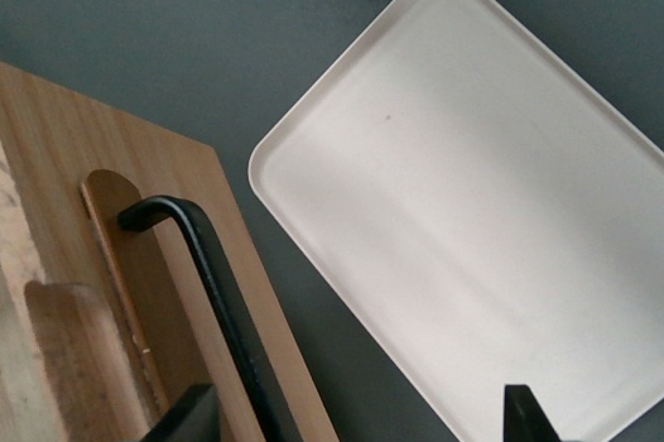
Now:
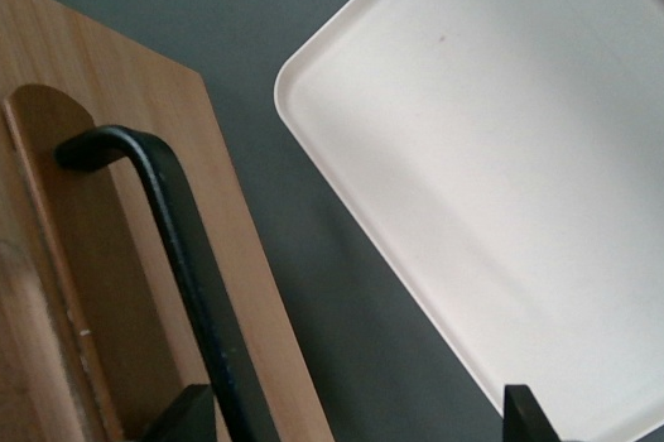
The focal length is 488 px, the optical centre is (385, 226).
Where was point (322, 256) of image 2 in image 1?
[299, 312]
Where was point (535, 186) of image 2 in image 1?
[478, 236]
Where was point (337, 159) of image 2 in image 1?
[307, 225]
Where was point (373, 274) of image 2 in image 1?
[344, 325]
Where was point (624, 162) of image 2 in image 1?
[550, 209]
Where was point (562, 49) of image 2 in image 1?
[488, 119]
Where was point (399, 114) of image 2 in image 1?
[357, 182]
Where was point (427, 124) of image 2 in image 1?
[381, 189]
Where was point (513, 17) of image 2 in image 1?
[445, 94]
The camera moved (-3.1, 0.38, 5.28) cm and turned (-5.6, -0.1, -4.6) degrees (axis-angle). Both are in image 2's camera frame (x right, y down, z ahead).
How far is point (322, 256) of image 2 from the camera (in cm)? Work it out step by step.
Same point in image 1: (299, 312)
Lens distortion: small
Corrected for the turn = (299, 312) rotated by (5.6, 0.1, 4.6) degrees = (296, 257)
Parallax in x = 296 - 322 = -26 px
Pixels from centre = 296 - 385 = -89 px
Depth = (focal length * move right - pixels from centre * move ahead) / parallax = (488 * (-3.1) - (-89) * 5.28) / (-26) = (-1512.8 - (-469.92)) / (-26) = -1042.88 / (-26) = 40.1 cm
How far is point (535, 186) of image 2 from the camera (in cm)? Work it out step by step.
Same point in image 1: (478, 236)
Lens distortion: small
Corrected for the turn = (478, 236) rotated by (5.6, 0.1, 4.6) degrees = (480, 196)
Parallax in x = 480 - 535 = -55 px
Pixels from centre = 480 - 385 = 95 px
Depth = (focal length * move right - pixels from centre * move ahead) / parallax = (488 * (-3.1) - 95 * 5.28) / (-55) = (-1512.8 - 501.6) / (-55) = -2014.4 / (-55) = 36.6 cm
